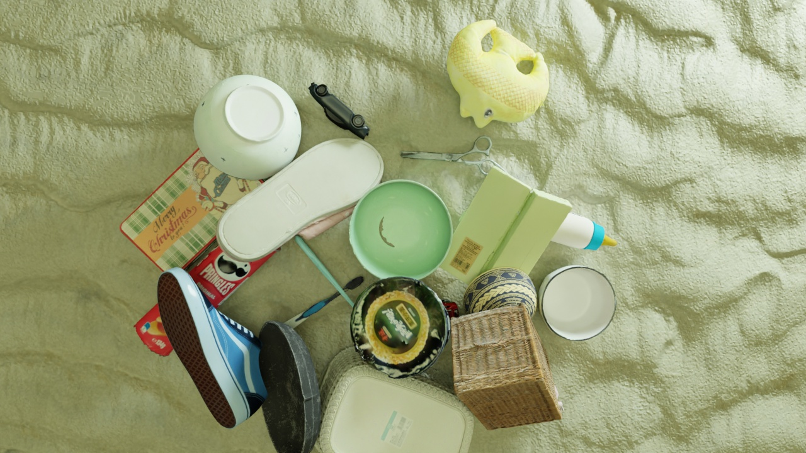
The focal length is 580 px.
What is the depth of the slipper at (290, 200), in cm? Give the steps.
Edges: (218, 242), (377, 151)
Real span parallel to the image plane: about 26.8 cm
Span in the image = sqrt((377 - 218)^2 + (242 - 151)^2) = 183 px
Distance = focal length * real span / span in the image = 580 * 26.8 / 183 = 84.9 cm
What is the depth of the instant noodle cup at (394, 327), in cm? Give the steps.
Edges: (400, 276), (400, 378)
Real span parallel to the image plane: about 14.6 cm
Span in the image = 378 - 276 = 102 px
Distance = focal length * real span / span in the image = 580 * 14.6 / 102 = 83.0 cm
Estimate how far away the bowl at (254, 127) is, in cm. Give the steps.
Edges: (193, 127), (301, 127)
Real span parallel to the image plane: about 15.4 cm
Span in the image = 301 - 193 = 108 px
Distance = focal length * real span / span in the image = 580 * 15.4 / 108 = 82.7 cm
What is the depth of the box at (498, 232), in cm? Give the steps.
Edges: (526, 185), (465, 283)
Real span parallel to the image plane: about 17.2 cm
Span in the image = sqrt((526 - 465)^2 + (283 - 185)^2) = 115 px
Distance = focal length * real span / span in the image = 580 * 17.2 / 115 = 86.7 cm
